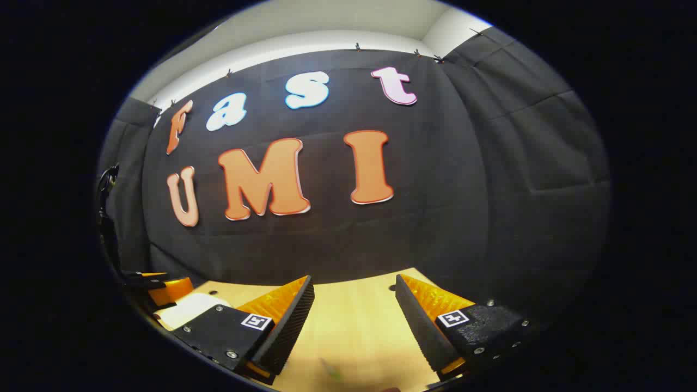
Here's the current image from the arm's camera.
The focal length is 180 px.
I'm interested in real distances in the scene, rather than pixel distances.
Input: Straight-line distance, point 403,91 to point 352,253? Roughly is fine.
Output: Straight line: 81 cm.
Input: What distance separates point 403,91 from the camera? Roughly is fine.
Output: Point 403,91 sits about 60 cm away.
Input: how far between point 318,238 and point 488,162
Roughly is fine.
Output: Roughly 74 cm in a straight line.
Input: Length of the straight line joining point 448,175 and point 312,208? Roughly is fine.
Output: Somewhere around 57 cm.
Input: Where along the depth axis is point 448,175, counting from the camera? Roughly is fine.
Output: The depth is 64 cm.
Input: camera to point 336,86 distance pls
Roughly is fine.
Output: Maybe 56 cm.
